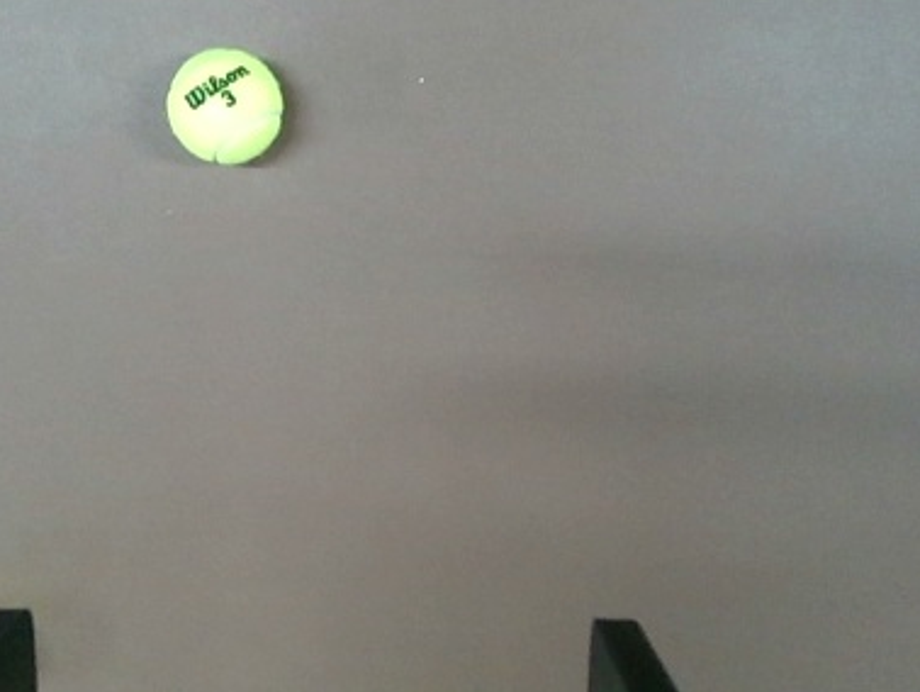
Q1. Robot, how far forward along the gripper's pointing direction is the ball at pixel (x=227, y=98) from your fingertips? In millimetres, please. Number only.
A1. 394

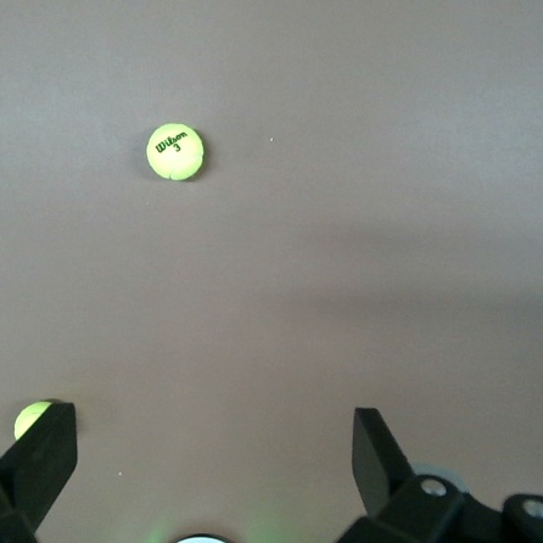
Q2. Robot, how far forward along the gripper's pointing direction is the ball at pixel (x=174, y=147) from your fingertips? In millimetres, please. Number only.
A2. 407

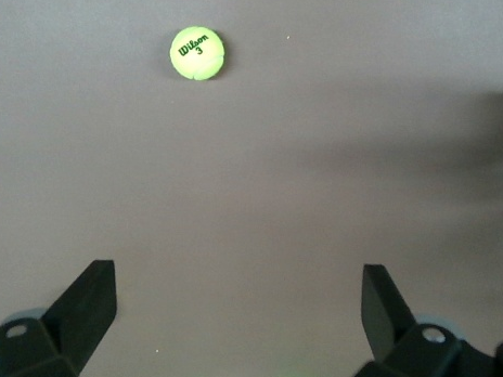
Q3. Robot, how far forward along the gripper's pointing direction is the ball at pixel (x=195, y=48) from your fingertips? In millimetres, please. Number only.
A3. 366

